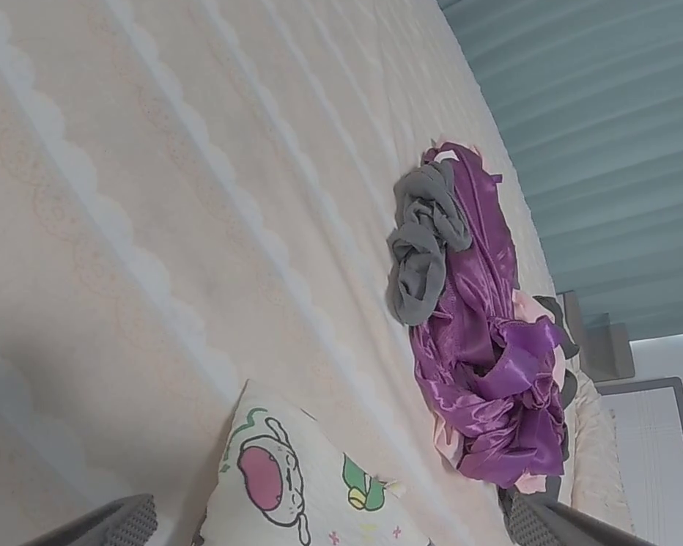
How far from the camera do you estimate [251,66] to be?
0.254 m

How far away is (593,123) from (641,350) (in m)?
1.107

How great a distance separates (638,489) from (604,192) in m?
1.146

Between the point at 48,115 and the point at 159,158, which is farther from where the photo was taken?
the point at 159,158

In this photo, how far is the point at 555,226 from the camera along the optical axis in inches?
60.36

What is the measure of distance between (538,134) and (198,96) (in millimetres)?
1490

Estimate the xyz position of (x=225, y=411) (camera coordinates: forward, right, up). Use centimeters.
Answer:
(17.0, -5.6, -6.6)

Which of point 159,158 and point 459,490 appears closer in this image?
point 159,158

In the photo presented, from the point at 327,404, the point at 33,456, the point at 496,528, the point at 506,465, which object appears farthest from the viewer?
the point at 496,528

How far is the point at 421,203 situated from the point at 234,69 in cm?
19.8

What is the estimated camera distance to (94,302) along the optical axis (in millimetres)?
136

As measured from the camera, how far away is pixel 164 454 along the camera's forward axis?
140 millimetres

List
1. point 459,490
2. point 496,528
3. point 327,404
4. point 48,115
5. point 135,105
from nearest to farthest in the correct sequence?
point 48,115 → point 135,105 → point 327,404 → point 459,490 → point 496,528

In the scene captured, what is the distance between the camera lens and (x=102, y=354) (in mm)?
133

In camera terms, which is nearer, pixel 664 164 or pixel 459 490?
pixel 459 490

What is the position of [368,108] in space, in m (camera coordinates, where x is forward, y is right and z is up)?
(0.383, 0.028, 0.171)

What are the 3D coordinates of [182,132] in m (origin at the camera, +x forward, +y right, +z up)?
(0.193, -0.085, 0.078)

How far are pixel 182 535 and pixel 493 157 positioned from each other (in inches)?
38.21

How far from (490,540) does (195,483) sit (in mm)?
415

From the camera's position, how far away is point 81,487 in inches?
4.31

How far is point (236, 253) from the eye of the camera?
202 millimetres

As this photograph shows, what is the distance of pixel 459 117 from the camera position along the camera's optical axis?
0.706 metres

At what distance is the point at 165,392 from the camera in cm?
14.9
